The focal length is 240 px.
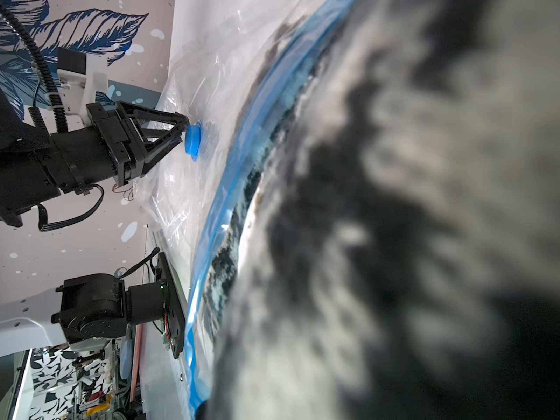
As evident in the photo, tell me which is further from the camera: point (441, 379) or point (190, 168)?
point (190, 168)

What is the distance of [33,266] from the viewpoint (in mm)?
559

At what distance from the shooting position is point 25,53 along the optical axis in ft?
1.361

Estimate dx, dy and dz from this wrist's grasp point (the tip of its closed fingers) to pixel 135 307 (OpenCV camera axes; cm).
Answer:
(-23.9, 10.1, 29.1)

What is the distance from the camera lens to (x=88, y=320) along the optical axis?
0.318 metres

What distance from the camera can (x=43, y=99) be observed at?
0.439 metres

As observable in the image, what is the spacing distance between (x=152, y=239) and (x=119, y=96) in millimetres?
315

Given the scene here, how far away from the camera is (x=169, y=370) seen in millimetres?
83

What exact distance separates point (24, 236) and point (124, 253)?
0.206 metres

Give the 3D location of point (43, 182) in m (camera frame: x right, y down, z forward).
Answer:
(-0.216, -0.023, 0.210)

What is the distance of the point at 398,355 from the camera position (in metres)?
0.065

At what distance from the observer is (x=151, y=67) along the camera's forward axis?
0.520 m

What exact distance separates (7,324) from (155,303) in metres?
0.170

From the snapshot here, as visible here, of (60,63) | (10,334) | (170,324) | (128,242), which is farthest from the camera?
(128,242)

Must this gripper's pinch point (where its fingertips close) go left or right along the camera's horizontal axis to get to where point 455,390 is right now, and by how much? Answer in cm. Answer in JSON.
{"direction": "right", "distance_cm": 4.2}

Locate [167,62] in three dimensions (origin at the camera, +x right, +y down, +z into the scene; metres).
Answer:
(-0.259, -0.316, 0.532)

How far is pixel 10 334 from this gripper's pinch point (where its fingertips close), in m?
0.388

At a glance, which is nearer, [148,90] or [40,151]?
[40,151]

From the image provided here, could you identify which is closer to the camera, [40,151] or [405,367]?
[405,367]

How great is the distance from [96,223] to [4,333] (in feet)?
1.183

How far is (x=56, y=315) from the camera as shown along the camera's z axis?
0.310 meters

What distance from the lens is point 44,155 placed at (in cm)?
21.0

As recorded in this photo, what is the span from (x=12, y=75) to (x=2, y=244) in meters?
0.340

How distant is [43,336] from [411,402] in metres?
0.426

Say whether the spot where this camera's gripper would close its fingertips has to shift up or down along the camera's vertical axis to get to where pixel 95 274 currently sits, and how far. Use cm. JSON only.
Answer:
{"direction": "down", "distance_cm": 4.5}

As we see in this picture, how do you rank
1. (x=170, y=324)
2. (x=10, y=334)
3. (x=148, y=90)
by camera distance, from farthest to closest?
(x=148, y=90), (x=170, y=324), (x=10, y=334)

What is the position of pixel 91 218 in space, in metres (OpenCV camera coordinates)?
(-0.476, 0.021, 0.584)
